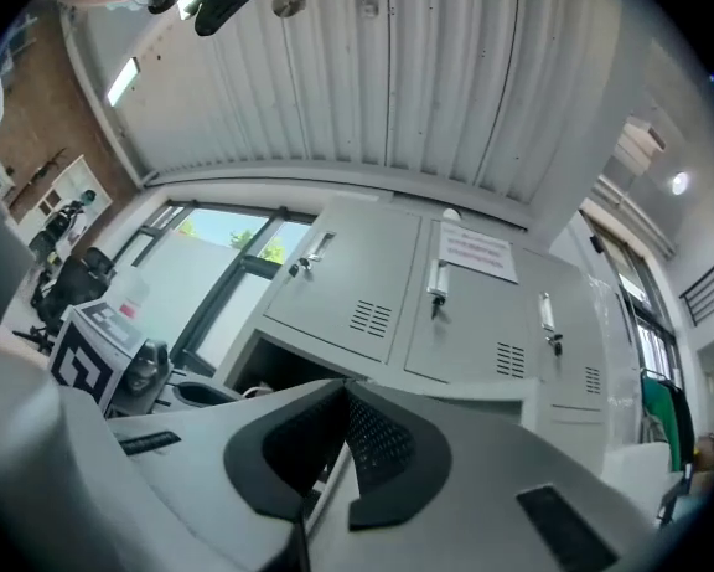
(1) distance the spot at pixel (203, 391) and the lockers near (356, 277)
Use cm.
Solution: Around 32.8 cm
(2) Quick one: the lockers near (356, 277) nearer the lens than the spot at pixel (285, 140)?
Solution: Yep
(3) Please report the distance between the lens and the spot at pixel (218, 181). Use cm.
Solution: Around 167.4 cm
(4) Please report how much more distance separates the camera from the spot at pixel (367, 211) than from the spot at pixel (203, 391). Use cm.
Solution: Around 38.7 cm
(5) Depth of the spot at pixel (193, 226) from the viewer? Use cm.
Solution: Around 181.8 cm
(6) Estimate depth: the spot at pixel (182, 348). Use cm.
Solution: Around 94.4 cm
